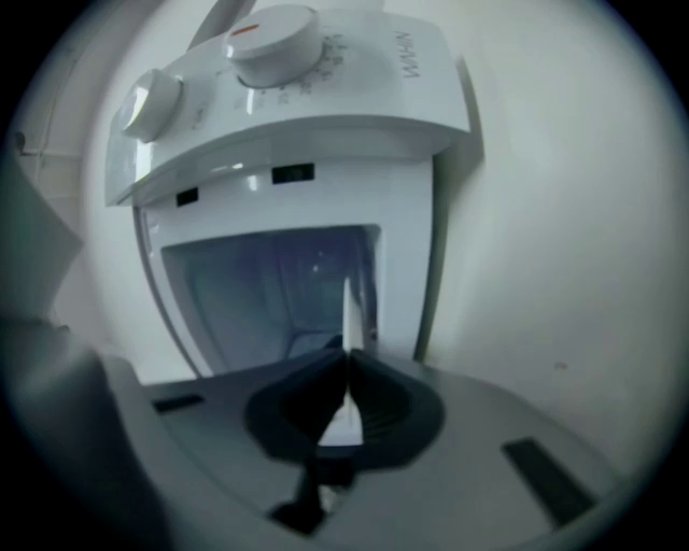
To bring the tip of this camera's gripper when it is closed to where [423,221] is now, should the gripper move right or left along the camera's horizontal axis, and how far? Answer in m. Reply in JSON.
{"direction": "right", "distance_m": 0.052}

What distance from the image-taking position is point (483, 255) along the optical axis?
65 mm

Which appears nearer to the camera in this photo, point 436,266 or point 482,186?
point 482,186

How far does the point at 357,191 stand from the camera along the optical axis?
0.274 ft

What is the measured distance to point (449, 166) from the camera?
80mm

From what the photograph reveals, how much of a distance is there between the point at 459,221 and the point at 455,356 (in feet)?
0.274

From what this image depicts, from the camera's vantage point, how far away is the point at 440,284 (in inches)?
4.12

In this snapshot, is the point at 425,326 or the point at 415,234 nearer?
the point at 415,234

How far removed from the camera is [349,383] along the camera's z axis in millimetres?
98

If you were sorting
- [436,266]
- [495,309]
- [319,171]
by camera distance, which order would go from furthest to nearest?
[436,266] → [319,171] → [495,309]

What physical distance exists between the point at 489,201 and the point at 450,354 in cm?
9.3

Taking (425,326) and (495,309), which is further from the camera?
(425,326)

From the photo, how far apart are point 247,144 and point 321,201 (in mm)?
47

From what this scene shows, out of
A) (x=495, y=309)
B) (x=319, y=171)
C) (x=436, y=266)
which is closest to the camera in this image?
(x=495, y=309)

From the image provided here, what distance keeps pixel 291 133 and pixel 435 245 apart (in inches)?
4.34

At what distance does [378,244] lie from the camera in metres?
0.109

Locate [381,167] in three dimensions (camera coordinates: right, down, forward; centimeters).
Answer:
(1.8, -5.8, 7.9)

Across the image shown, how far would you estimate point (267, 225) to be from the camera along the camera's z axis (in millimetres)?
87

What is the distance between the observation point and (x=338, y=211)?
3.42 inches

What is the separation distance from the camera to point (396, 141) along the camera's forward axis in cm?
6.3

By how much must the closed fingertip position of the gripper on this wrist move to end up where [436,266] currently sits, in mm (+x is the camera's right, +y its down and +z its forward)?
(71, -57, 3)

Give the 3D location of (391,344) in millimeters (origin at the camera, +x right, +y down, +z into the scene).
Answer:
(36, 62, 130)

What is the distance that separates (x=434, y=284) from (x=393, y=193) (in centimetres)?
7.2

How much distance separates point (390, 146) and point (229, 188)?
0.303ft

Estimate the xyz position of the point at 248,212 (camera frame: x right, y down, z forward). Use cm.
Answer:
(-5.9, -3.5, 8.3)

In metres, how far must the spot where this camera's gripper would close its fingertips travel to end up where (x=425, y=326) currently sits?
0.074
